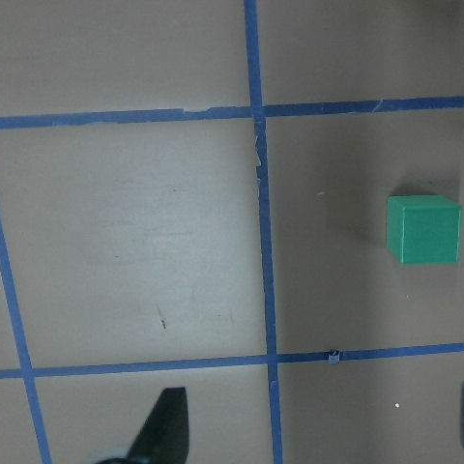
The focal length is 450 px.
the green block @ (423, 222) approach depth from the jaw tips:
0.22m
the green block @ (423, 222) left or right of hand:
right
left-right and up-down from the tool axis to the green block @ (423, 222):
0.10m right / 0.04m up
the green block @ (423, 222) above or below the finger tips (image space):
above
